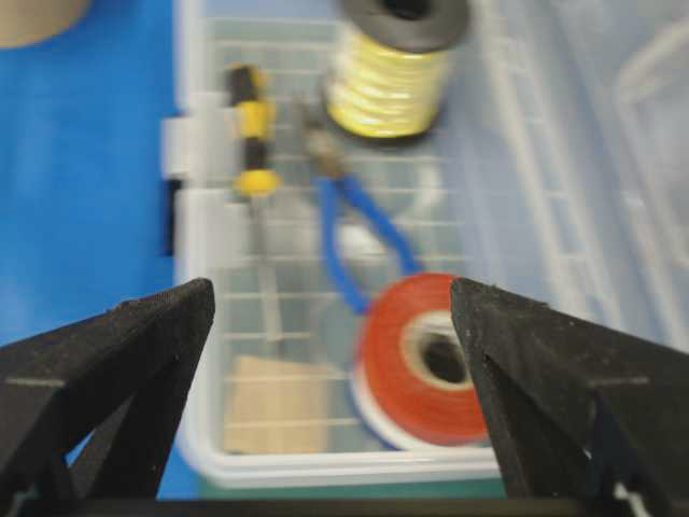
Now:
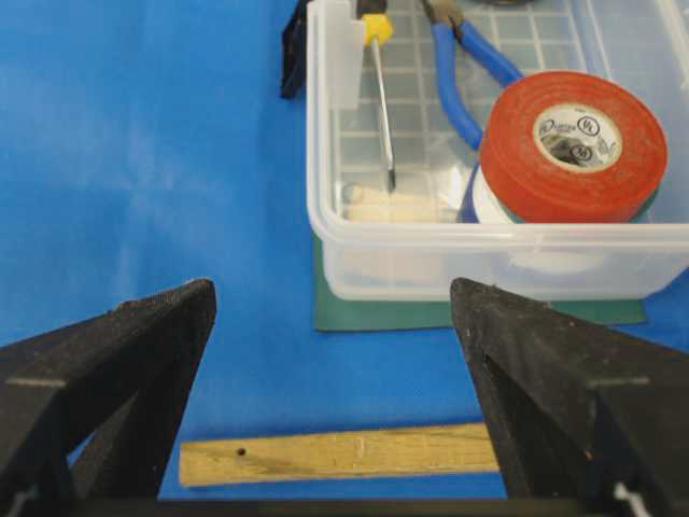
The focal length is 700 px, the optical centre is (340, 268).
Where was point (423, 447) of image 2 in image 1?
out of view
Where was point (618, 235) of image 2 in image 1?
[486, 455]
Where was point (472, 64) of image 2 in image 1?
[357, 216]
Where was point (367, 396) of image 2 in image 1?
out of view
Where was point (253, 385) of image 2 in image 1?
out of view
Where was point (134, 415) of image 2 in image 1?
on the gripper
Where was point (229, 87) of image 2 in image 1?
[108, 242]
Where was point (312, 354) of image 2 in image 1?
out of view
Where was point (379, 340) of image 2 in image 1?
out of view
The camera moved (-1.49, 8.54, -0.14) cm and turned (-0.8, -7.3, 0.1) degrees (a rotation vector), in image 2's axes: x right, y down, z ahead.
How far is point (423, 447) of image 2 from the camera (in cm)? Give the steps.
Same point in image 1: out of view, so can't triangulate
Depth ~ 29.6 cm
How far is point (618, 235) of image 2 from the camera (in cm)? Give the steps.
Same point in image 1: (486, 455)
Lens distortion: small
With the camera's turn undone = (486, 455) rotated by (0.8, 7.3, -0.1) degrees = (582, 451)
Shift in y = 451 - 235 = 216 px
Pixels from centre = 451 - 268 = 183 px
Depth = (focal length * move down - pixels from centre * move ahead) / shift = (700 * 8.54 - 183 * (-0.14)) / 216 = (5978 - (-25.62)) / 216 = 6003.62 / 216 = 27.8 cm
